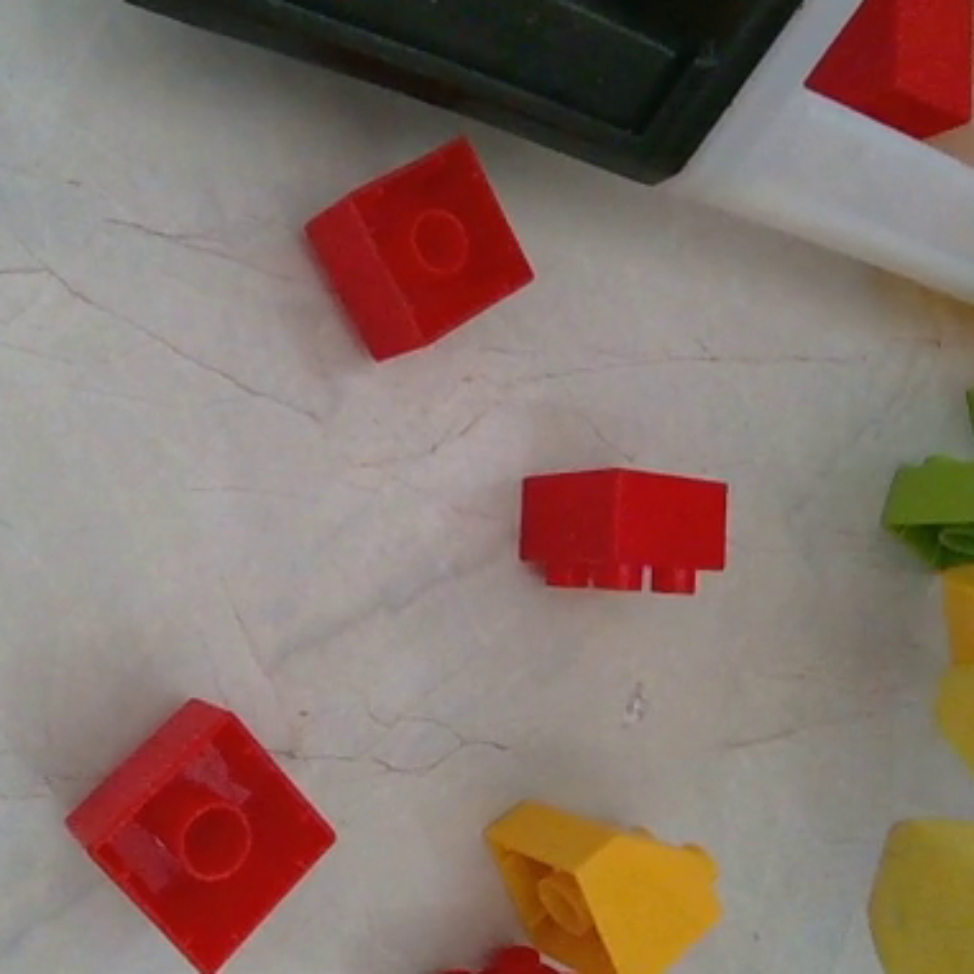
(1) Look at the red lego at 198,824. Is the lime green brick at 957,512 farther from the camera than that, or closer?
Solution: farther
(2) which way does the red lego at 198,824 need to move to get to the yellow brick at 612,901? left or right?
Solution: right
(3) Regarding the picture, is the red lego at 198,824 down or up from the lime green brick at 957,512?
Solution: down
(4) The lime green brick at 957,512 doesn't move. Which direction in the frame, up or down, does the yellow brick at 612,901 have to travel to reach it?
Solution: up
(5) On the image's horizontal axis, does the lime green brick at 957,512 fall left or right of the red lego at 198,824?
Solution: right
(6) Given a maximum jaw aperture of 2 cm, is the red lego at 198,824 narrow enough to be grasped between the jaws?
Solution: no
